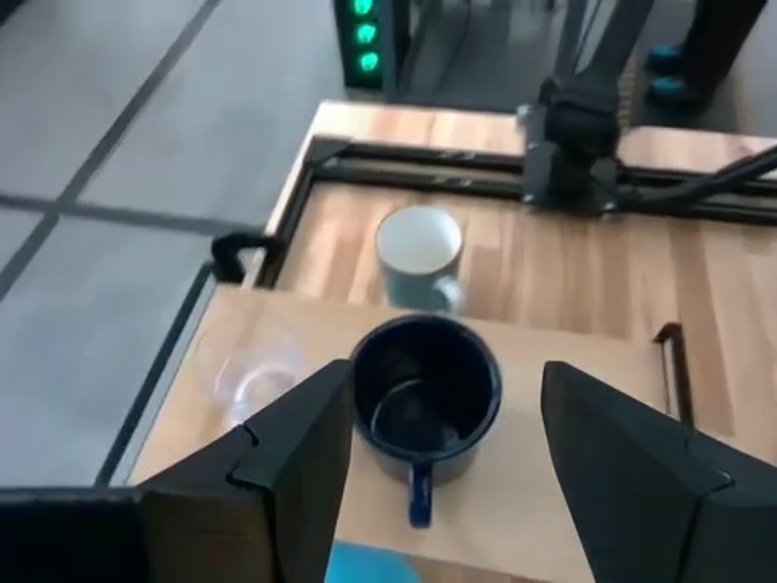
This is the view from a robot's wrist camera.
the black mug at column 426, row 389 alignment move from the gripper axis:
0.2 cm right, then 15.5 cm down
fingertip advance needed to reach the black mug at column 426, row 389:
26.8 cm
